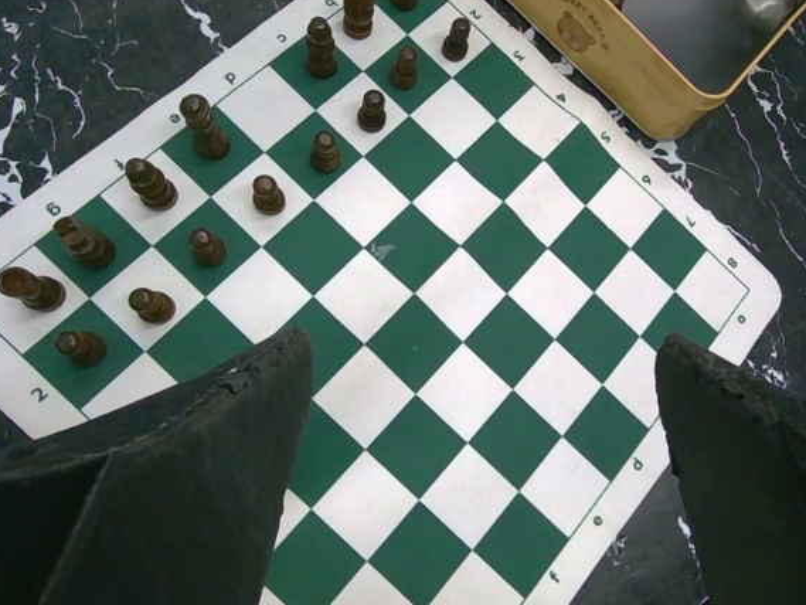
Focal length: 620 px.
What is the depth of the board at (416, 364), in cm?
32.6
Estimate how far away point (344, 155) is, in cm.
33.7
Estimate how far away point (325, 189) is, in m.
0.330
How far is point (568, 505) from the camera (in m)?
0.323
